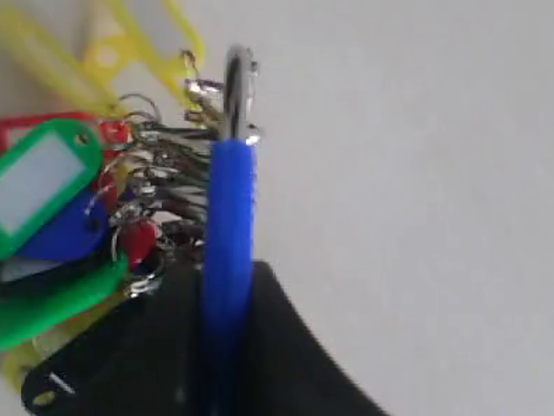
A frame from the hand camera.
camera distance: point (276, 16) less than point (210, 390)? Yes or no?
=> No
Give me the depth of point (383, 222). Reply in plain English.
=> I'd say 11 inches.
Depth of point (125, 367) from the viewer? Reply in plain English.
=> The depth is 3 inches.
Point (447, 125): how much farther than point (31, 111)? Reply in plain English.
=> Around 4 inches deeper.
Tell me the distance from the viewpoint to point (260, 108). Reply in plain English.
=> About 10 inches.
